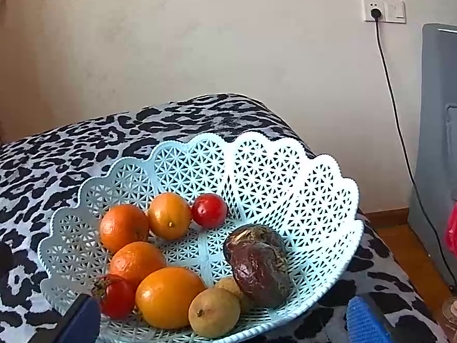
Q: When the small red tomato seen at (x=208, y=207) is moved to the bottle, does it go right or left in the photo?
Options: right | left
A: right
Q: To end up at the light blue lattice basket seen at (x=269, y=181), should the bottle be nudged left or right?
Options: left | right
A: left
Q: Does the small red tomato seen at (x=208, y=207) span more than 10 millimeters in width?
Options: No | Yes
A: Yes
Q: As seen in the frame, should the small red tomato seen at (x=208, y=207) be carried up or down to reach the bottle?
Options: up | down
A: down
